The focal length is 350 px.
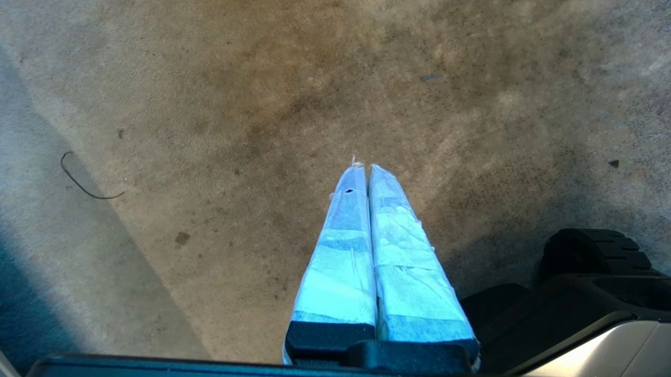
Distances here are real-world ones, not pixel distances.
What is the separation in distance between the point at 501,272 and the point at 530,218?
0.301ft

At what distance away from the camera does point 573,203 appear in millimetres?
493

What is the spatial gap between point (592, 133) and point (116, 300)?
29.50 inches

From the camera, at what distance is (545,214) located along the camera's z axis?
0.498 m

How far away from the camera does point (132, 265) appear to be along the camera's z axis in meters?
0.527

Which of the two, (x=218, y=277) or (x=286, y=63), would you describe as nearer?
(x=286, y=63)

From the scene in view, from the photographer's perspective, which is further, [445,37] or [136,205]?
[136,205]

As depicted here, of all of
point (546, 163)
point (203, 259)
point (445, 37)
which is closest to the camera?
point (445, 37)

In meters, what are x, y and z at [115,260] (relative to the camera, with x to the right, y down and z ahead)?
(-0.340, 0.111, 0.525)

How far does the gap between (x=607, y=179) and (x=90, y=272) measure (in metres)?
0.781

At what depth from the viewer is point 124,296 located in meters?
0.539

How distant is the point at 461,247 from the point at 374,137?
210 mm

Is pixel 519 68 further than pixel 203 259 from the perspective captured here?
No

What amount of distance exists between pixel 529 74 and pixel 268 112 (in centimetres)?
35.0

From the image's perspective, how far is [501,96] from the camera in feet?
1.515

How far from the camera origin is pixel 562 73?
45.4 centimetres

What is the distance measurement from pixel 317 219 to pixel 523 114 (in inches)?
12.52

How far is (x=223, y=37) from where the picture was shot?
1.478 ft

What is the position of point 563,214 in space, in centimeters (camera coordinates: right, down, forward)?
(33.0, 3.8, 49.7)

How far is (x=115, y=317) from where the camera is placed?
54.8cm

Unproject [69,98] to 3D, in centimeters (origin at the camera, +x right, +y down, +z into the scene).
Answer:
(-36.8, -12.5, 47.2)

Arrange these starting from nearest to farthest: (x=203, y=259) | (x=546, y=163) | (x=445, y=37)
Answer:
(x=445, y=37) < (x=546, y=163) < (x=203, y=259)

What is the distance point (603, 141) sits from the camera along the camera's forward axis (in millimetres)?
473
